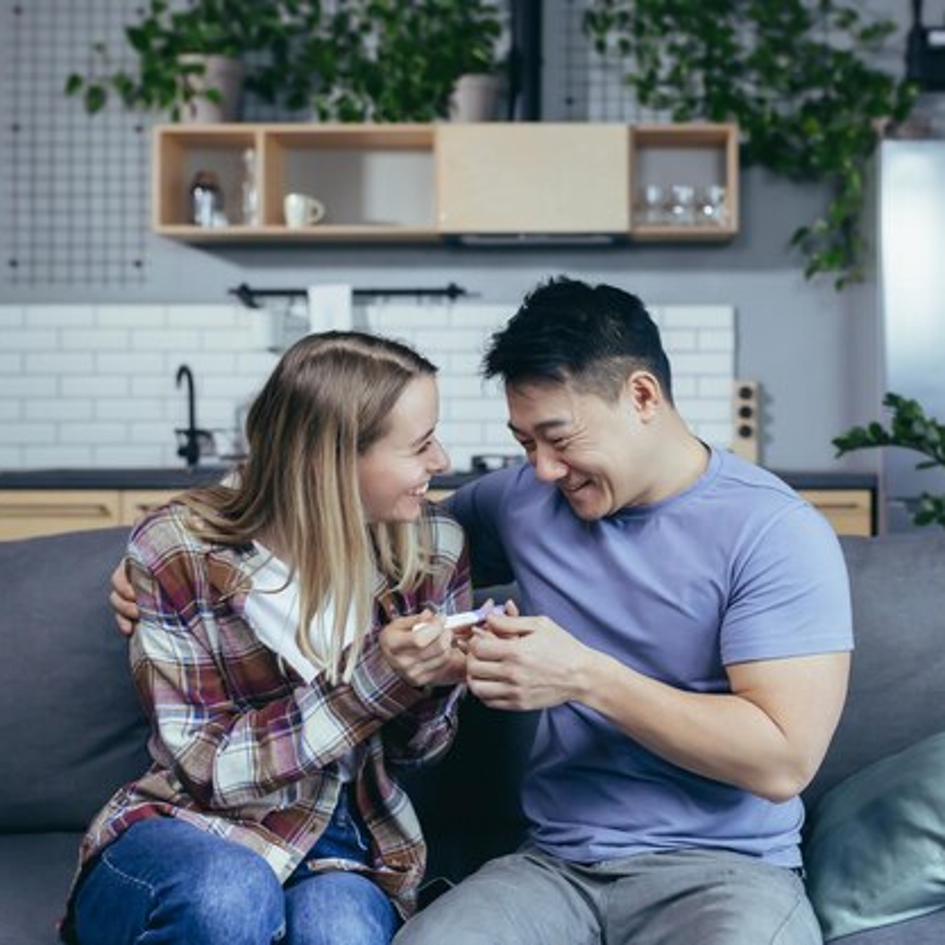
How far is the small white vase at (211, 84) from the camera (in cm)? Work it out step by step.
Edges: (211, 55), (211, 124)
Actual size ≈ 22.8 cm
Size in the image = 124 − 55 = 69 px
Focal length ≈ 1430 px
Distance = focal length × actual size / size in the image = 1430 × 22.8 / 69 = 472.5 cm
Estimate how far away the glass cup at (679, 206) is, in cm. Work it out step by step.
Edges: (681, 184), (681, 224)
Actual size ≈ 13.3 cm
Size in the image = 224 − 184 = 40 px
Distance = focal length × actual size / size in the image = 1430 × 13.3 / 40 = 475.5 cm
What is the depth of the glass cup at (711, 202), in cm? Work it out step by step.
Edges: (712, 184), (712, 225)
Actual size ≈ 13.6 cm
Size in the image = 225 − 184 = 41 px
Distance = focal length × actual size / size in the image = 1430 × 13.6 / 41 = 474.3 cm
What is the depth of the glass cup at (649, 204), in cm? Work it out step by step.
Edges: (651, 183), (651, 225)
Actual size ≈ 13.9 cm
Size in the image = 225 − 183 = 42 px
Distance = focal length × actual size / size in the image = 1430 × 13.9 / 42 = 473.3 cm
